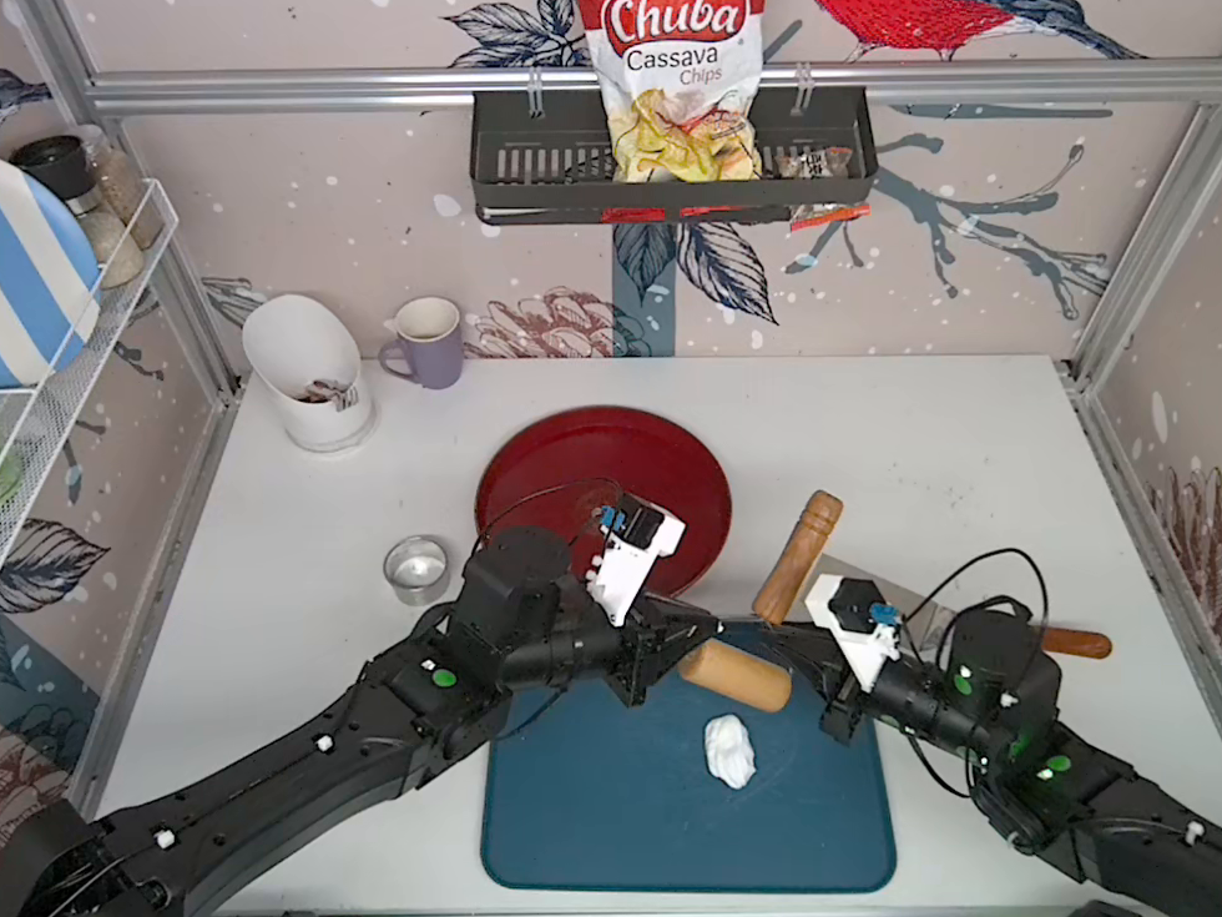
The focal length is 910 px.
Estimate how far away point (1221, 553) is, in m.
1.018
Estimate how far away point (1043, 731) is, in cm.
64.4
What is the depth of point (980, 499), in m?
1.100
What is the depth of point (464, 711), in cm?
57.9
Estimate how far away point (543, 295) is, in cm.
121.2
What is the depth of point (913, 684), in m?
0.690
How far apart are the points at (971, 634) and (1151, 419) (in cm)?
68.8
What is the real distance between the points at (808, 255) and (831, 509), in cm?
53.1
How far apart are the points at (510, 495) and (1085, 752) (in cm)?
67.6
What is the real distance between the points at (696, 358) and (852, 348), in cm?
21.9
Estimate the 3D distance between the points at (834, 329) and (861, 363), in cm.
5.9
